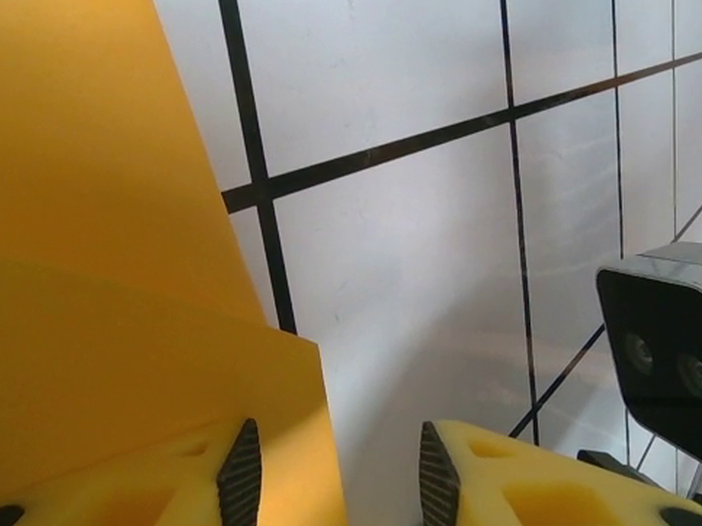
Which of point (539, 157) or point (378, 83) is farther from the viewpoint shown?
point (539, 157)

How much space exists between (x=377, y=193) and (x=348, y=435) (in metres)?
0.052

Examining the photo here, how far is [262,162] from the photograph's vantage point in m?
0.100

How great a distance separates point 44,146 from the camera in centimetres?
6.8

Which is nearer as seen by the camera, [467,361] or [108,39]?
[108,39]

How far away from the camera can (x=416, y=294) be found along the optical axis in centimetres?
14.1

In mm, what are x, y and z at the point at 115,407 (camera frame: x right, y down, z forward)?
(-31, 19, 74)

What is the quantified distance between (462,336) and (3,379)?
11.9 centimetres

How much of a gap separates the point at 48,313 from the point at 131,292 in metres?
0.011

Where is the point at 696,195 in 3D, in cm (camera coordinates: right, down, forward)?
(22.7, -4.4, 38.0)

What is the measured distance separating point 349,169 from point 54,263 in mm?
64

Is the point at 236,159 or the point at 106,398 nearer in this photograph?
the point at 106,398

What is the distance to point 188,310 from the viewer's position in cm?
8.2

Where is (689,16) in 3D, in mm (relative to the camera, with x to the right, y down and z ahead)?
(198, -144, 334)

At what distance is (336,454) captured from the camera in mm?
113

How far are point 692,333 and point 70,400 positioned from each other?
11.4cm

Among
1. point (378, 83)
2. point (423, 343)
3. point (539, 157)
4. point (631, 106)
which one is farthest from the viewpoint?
point (631, 106)

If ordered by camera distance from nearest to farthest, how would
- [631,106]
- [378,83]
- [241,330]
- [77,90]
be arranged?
[77,90], [241,330], [378,83], [631,106]

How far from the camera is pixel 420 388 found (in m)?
0.145

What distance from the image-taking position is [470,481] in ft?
0.233

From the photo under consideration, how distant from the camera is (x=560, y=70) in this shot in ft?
0.645

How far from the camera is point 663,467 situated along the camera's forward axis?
1.172 feet
